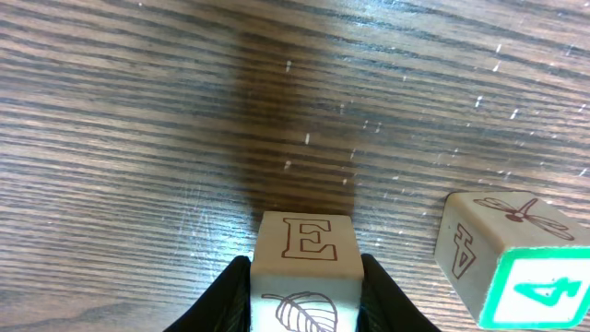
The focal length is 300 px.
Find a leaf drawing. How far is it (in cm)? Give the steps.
Pixel: (306, 313)
Edge pixels: (276, 311), (336, 311)
Size in pixels = 336 - 276 = 60 px
Physical size: about 1.7 cm
Distance from the camera = focal length * physical size / size in pixels = 300 * 1.7 / 60 = 8.5 cm
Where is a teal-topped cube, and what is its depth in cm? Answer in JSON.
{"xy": [513, 252], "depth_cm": 7.6}
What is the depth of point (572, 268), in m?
0.08
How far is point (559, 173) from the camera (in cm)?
10.1
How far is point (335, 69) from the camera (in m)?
0.09
